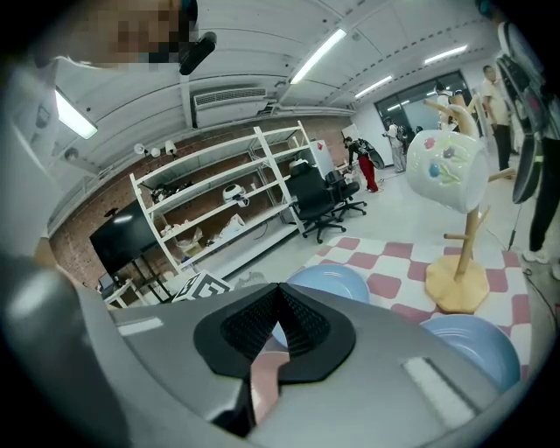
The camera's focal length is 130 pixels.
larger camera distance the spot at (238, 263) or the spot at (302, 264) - the spot at (238, 263)
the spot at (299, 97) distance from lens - 2.7 meters
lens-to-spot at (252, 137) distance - 1.9 meters
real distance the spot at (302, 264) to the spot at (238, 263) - 1.0 meters
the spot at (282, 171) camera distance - 2.7 meters
